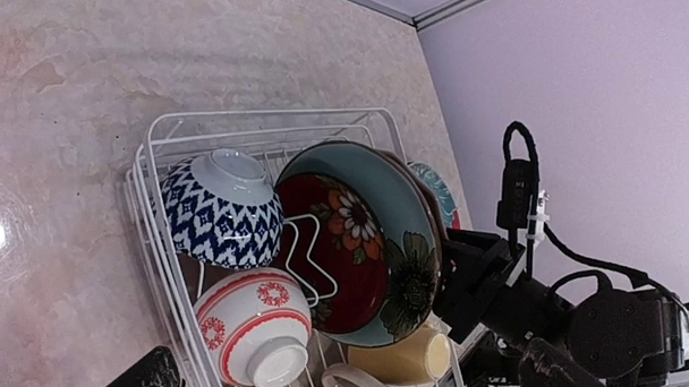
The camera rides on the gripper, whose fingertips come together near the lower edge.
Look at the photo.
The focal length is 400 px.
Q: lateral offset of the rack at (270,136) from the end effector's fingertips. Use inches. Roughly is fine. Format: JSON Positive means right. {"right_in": -3}
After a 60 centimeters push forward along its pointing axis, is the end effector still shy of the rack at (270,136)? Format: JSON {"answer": false}
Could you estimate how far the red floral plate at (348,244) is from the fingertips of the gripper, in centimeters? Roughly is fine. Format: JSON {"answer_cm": 24}
